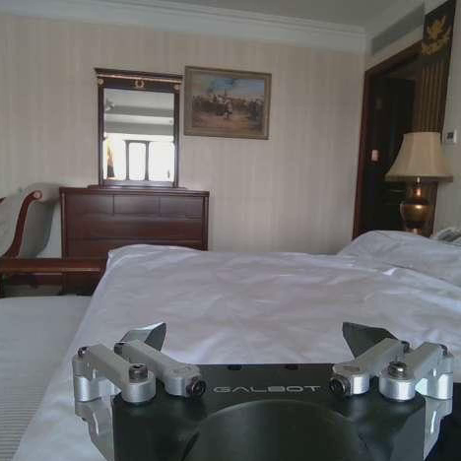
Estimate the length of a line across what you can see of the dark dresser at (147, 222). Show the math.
Actual size: about 113.6 cm
Edge pixels: (61, 222), (206, 223)
Apparent size = sqrt((206 - 61)^2 + (223 - 222)^2) = 145 px
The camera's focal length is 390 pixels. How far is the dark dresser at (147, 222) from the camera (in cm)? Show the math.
Depth = focal length * actual size / apparent size = 390 * 113.6 / 145 = 305.5 cm
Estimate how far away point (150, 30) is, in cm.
338.0
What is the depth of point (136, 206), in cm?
309.8
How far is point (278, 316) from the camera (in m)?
0.856
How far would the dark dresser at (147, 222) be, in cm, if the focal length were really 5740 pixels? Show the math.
Depth = focal length * actual size / apparent size = 5740 * 113.6 / 145 = 4497.0 cm
